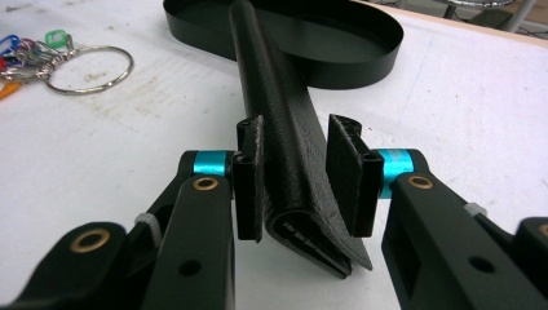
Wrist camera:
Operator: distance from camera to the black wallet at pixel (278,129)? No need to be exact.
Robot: 12 centimetres
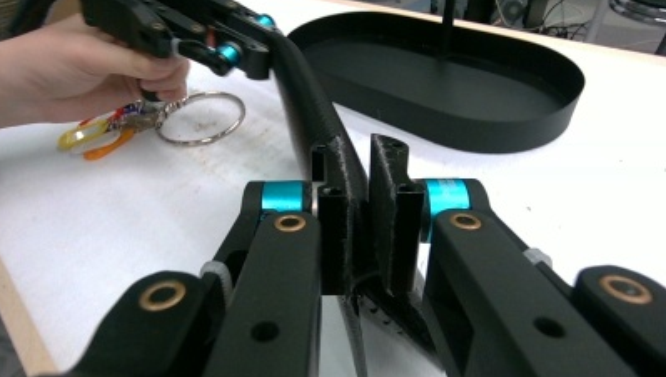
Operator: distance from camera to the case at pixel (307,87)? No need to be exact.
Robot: 18 centimetres
